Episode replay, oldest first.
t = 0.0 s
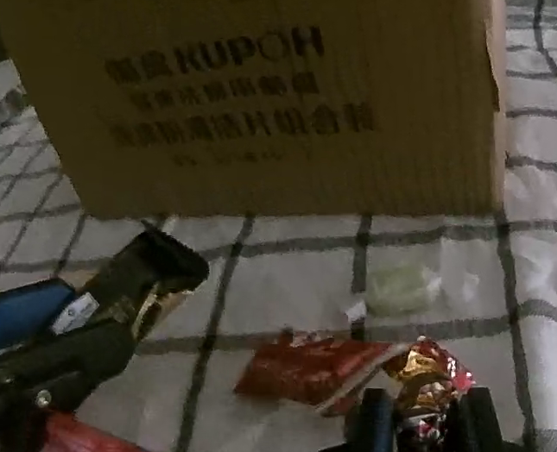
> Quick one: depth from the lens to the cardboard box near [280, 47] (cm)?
~19.3 cm
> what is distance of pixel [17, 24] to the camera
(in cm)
~22.6 cm
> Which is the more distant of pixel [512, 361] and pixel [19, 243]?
pixel [19, 243]
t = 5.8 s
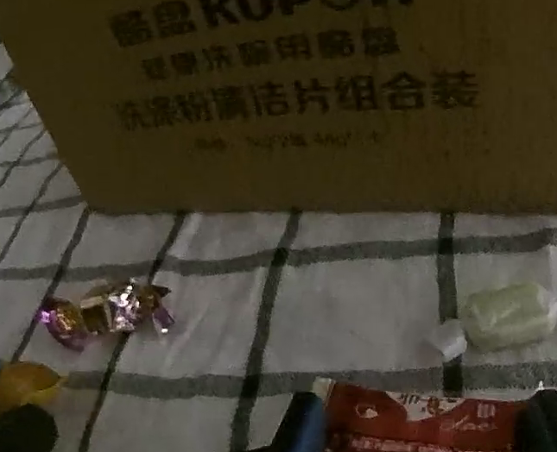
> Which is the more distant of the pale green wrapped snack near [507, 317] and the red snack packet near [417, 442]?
the pale green wrapped snack
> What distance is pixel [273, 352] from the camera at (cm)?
~16.5 cm
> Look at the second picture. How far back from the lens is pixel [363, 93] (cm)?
~15.8 cm
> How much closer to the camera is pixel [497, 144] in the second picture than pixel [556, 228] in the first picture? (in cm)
4.5 cm
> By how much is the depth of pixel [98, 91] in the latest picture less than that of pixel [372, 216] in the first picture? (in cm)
4.5 cm
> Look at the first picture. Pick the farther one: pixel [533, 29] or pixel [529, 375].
pixel [533, 29]
